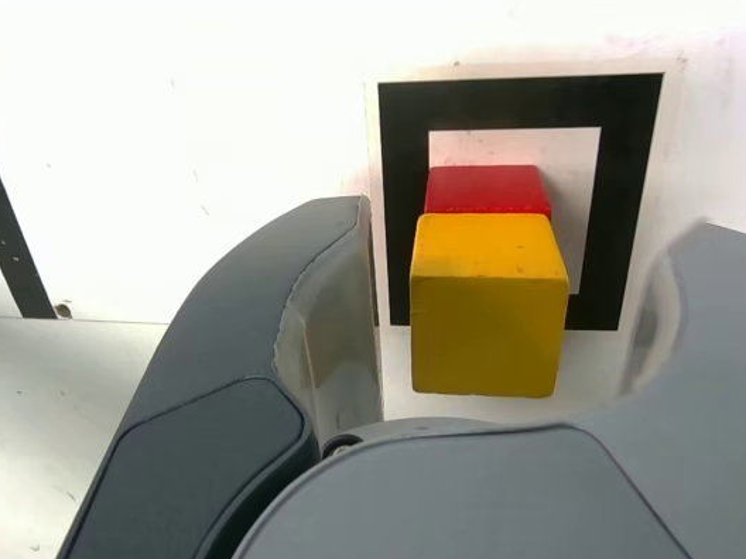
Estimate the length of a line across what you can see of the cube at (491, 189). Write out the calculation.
Real size ≈ 4.0 cm
Endpoints: (426, 186), (545, 192)
Apparent size = √((545 − 426)² + (192 − 186)²) = 119 px
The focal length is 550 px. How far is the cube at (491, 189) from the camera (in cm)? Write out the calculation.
Depth = focal length × real size / apparent size = 550 × 4.0 / 119 = 18.5 cm
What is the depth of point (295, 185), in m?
0.223
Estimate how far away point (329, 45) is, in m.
0.196
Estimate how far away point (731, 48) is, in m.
0.179
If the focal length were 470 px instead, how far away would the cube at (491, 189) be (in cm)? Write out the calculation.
Depth = focal length × real size / apparent size = 470 × 4.0 / 119 = 15.8 cm
